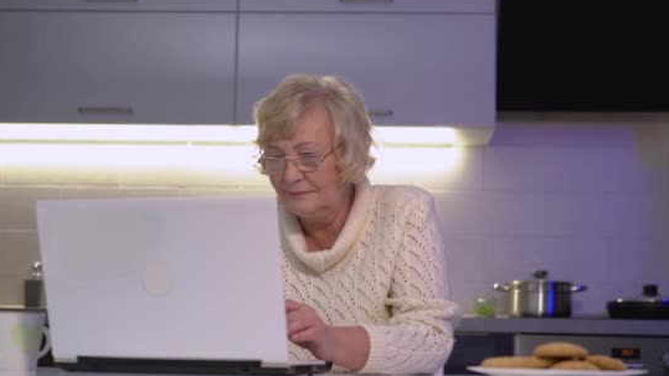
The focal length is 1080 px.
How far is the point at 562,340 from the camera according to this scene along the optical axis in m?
3.23

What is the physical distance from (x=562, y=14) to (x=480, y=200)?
70cm

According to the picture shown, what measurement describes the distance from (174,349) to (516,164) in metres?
2.60

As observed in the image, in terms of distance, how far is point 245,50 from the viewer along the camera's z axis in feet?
11.7

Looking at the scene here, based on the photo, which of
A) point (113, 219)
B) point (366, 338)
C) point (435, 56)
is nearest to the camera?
point (113, 219)

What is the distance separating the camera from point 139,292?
1.38m

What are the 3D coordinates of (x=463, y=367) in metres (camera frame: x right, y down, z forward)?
(0.38, 0.54, 3.22)

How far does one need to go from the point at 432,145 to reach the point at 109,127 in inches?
43.9

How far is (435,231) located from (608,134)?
183cm

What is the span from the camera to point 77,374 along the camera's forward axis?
139 centimetres

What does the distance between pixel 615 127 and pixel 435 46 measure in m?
0.77

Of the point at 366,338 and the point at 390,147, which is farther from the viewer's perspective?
the point at 390,147

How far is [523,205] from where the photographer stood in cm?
381

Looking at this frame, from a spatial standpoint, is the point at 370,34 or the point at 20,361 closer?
the point at 20,361

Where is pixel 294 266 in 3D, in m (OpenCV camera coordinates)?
(-0.08, 0.16, 2.22)

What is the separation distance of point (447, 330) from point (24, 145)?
2419 millimetres

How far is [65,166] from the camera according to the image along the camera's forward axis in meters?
3.93

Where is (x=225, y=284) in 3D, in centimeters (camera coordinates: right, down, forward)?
(-14, 12, 135)

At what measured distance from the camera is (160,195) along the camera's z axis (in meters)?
3.89

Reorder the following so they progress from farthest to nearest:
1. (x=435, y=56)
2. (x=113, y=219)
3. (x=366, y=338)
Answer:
(x=435, y=56)
(x=366, y=338)
(x=113, y=219)

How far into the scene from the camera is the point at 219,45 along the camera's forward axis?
3.58 metres

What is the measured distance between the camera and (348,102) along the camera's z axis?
7.33ft

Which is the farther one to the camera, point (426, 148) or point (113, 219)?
point (426, 148)
